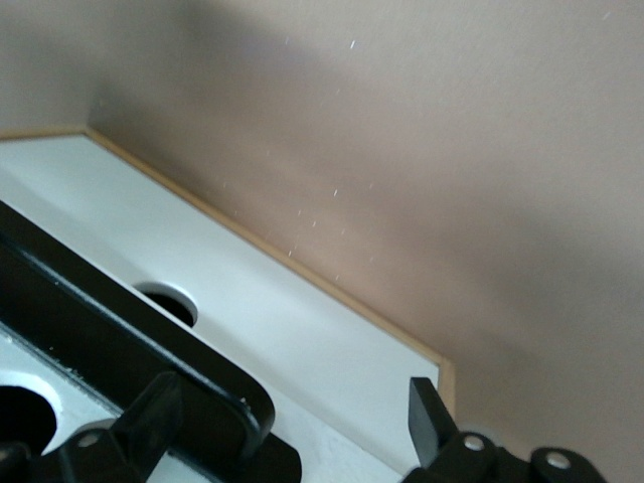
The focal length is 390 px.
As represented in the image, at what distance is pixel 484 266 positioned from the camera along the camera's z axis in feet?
0.810

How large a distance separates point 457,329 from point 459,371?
3.4cm

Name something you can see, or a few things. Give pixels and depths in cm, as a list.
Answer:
- white panel [292,322]: 24.0 cm

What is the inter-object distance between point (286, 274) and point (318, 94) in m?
0.121

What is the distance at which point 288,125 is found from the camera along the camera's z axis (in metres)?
0.256

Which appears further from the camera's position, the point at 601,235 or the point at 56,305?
the point at 601,235

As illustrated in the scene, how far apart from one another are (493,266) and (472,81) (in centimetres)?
11.2

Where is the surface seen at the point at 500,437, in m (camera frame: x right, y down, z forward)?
(0.130, 0.143, 0.284)

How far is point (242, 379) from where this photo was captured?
15.0 centimetres

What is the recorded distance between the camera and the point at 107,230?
23.3 cm

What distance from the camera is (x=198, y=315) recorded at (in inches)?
8.44

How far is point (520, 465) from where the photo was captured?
101 mm

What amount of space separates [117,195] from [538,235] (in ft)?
0.888

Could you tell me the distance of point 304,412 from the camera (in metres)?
0.181

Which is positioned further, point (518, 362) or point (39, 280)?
point (518, 362)

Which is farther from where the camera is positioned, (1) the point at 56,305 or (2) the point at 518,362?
(2) the point at 518,362

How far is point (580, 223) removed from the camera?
222 mm

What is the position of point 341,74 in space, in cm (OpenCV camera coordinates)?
(1.0, -10.2, 23.5)
